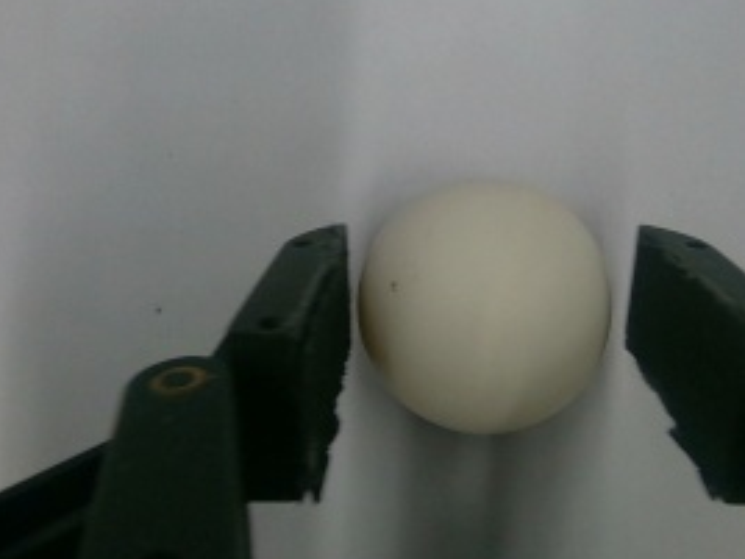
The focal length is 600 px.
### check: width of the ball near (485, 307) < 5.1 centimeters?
yes

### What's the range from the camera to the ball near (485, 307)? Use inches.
3

